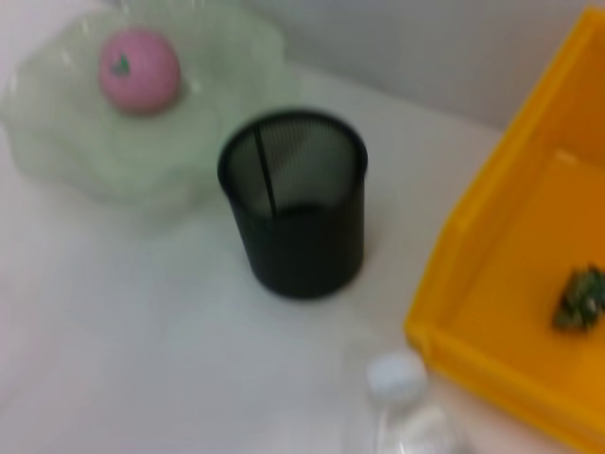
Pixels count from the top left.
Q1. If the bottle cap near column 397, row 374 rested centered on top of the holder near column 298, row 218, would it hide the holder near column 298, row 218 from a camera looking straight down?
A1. No.

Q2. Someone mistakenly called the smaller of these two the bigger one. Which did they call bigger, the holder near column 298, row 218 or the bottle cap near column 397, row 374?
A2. The bottle cap.

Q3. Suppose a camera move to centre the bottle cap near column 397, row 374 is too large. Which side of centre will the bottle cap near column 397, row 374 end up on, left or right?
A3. Left.

